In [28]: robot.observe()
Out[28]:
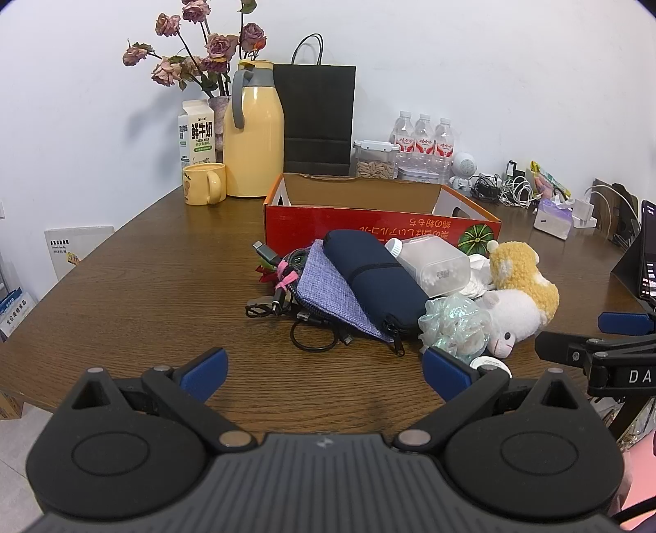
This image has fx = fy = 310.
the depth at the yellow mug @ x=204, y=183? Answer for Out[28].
It's about 0.558 m away.
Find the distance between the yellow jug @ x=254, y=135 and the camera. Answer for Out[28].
Roughly 0.574 m.
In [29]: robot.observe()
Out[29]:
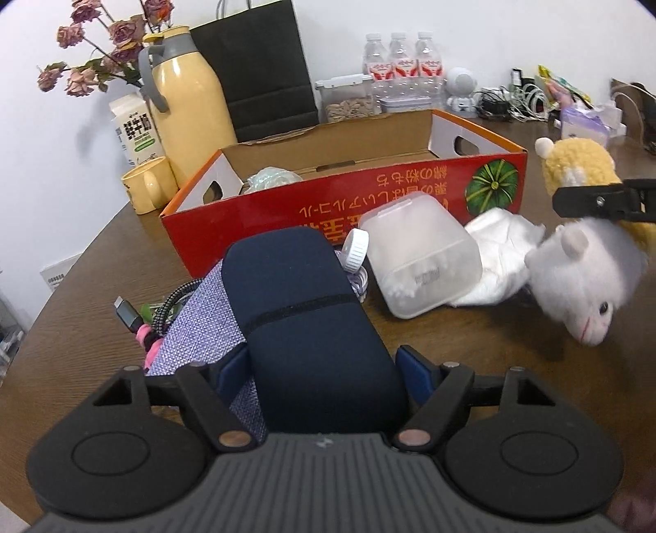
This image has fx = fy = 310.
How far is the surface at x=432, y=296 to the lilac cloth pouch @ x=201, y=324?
Approximately 0.132 m.
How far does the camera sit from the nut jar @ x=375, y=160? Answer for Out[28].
Looks like 0.729 m.
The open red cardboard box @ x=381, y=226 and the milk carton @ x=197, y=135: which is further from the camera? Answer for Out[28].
The milk carton is further away.
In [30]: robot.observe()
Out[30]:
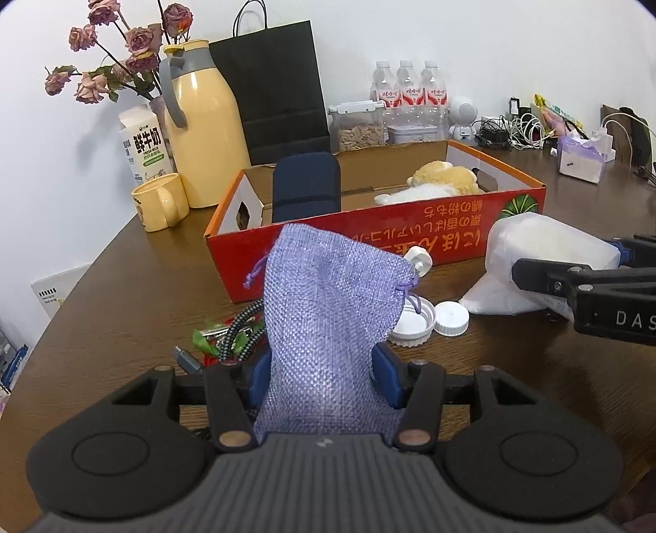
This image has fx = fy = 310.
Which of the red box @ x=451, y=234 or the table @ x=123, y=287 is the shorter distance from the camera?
Closer: the red box
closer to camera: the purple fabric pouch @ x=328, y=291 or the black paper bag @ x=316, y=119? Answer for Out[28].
the purple fabric pouch
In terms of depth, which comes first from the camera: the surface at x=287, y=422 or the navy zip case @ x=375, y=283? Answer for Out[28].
That would be the surface at x=287, y=422.
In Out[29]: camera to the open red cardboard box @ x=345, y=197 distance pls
Somewhere near 0.227 m.
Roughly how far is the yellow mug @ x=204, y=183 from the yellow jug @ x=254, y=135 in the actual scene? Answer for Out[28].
It's about 0.143 m.
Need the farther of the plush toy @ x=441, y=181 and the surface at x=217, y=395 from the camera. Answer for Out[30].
the plush toy @ x=441, y=181
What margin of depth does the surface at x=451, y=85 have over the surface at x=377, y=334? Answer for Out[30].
By about 0.486 m.
